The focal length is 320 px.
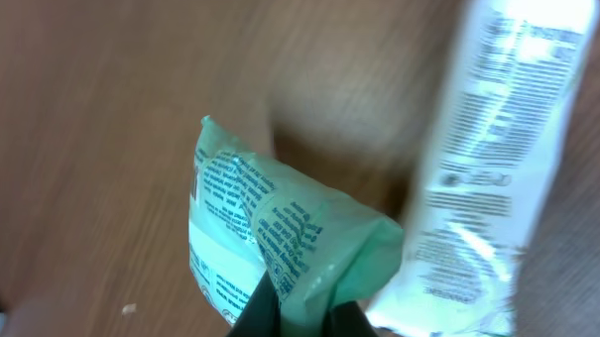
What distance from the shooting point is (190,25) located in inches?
9.15

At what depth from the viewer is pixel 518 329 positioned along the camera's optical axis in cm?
17.9

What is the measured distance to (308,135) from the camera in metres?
0.211

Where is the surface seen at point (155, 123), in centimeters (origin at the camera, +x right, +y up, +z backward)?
(-11.3, 3.5, -25.1)

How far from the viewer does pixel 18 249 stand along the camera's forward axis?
0.323m

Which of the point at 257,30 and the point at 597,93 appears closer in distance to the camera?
the point at 597,93

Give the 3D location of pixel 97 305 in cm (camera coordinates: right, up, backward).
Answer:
(-18.5, -12.6, -29.3)

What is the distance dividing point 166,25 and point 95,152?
0.410ft

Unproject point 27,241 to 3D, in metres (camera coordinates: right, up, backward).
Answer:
(-0.269, -0.072, -0.317)

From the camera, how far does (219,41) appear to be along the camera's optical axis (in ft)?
0.742

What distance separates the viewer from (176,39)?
23.8 centimetres

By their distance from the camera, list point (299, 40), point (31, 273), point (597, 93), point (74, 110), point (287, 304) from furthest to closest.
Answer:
point (31, 273)
point (74, 110)
point (299, 40)
point (597, 93)
point (287, 304)

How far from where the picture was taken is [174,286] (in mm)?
261

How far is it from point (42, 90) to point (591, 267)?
42.2 centimetres

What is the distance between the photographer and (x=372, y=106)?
0.196 metres

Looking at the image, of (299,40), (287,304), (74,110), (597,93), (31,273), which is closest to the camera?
(287,304)

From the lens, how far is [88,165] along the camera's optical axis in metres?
0.279

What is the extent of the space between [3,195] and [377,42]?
15.02 inches

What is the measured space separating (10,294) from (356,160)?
15.18 inches

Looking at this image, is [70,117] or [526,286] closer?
[526,286]

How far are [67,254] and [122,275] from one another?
2.63 inches

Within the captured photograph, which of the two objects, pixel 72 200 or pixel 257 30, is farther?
pixel 72 200

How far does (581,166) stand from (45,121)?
401mm
